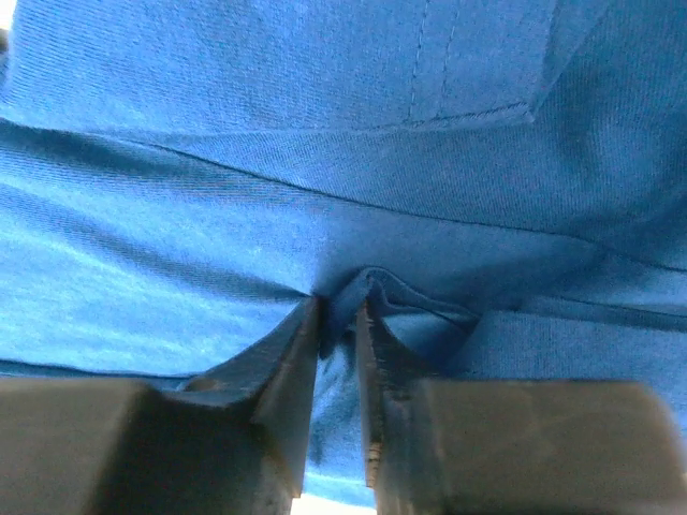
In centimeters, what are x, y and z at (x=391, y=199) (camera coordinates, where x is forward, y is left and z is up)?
(11.3, -1.0, 1.5)

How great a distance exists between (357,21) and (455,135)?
35 millimetres

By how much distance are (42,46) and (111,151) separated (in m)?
0.036

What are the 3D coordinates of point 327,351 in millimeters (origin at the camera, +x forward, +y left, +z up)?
(155, 9, -35)

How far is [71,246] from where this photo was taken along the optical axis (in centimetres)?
13.9

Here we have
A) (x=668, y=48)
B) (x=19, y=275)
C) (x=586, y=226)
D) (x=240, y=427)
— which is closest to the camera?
(x=240, y=427)

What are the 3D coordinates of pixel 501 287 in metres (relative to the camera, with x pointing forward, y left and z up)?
(0.134, -0.048, -0.010)

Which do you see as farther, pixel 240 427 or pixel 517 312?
pixel 517 312

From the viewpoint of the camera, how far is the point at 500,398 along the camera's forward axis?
0.033 meters

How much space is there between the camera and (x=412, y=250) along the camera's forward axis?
4.97 inches

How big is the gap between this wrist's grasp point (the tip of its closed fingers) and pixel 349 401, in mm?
42

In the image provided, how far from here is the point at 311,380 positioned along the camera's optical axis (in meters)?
0.139

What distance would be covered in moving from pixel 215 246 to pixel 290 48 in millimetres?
72

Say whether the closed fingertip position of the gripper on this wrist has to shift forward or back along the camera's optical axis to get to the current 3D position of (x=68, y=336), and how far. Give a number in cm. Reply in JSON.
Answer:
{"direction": "forward", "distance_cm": 4.1}

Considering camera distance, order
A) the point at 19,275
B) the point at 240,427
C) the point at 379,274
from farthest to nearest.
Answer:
1. the point at 19,275
2. the point at 379,274
3. the point at 240,427

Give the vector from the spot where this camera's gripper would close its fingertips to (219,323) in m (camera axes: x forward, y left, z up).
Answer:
(0.018, 0.047, -0.009)

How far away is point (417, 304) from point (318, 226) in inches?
1.85

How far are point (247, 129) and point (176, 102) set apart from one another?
0.046 feet

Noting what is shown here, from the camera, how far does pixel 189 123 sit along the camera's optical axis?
8.4 cm

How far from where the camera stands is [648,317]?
0.417 ft

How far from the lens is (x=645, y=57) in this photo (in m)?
0.081

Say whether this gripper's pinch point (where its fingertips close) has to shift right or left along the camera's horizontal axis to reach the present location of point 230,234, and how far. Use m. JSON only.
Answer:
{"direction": "left", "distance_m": 0.031}

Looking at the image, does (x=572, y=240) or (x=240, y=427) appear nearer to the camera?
(x=240, y=427)

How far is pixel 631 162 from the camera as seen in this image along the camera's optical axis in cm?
9.6

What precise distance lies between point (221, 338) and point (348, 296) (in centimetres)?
6.6

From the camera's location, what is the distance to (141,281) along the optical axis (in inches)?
5.93

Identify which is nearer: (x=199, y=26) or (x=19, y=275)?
(x=199, y=26)
